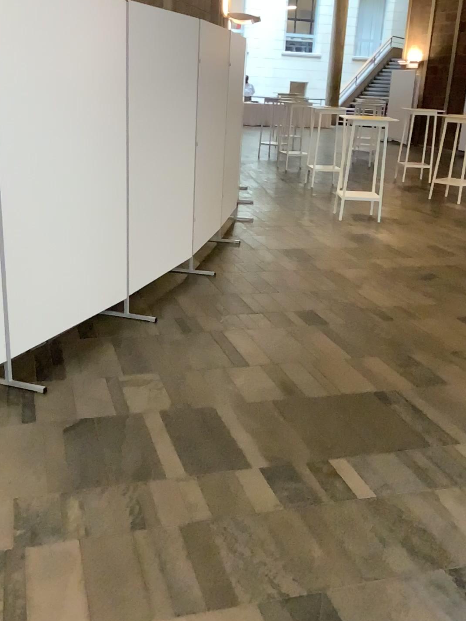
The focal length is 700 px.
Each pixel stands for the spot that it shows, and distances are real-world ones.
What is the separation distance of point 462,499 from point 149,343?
2.13 metres

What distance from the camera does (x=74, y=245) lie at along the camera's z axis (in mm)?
3937

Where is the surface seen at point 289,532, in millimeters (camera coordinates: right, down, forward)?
(205, 808, 2514)

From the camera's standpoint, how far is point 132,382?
3694 millimetres

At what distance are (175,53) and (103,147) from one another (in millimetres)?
1129

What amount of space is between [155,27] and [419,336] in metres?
2.63

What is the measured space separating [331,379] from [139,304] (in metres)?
1.65

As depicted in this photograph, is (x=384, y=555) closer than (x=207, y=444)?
Yes

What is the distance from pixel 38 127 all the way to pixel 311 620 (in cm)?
258

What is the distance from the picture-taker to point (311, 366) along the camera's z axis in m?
4.02

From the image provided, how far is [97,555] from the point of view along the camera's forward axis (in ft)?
7.70

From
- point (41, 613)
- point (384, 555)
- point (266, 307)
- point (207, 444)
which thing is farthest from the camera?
point (266, 307)

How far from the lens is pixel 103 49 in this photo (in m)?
3.92

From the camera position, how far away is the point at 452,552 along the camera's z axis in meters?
2.44

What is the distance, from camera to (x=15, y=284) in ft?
11.4

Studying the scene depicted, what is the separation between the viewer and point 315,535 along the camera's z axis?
8.21 ft

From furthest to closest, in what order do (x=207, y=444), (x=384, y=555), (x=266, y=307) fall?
(x=266, y=307), (x=207, y=444), (x=384, y=555)

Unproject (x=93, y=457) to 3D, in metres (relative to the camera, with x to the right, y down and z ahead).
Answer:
(-0.59, 0.63, 2.95)

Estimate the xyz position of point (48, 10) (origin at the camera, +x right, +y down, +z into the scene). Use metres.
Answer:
(-0.90, -1.45, 3.40)

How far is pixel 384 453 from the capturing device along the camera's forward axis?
309 centimetres

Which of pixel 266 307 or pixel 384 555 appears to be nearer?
pixel 384 555

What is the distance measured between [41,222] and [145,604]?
2.11 metres
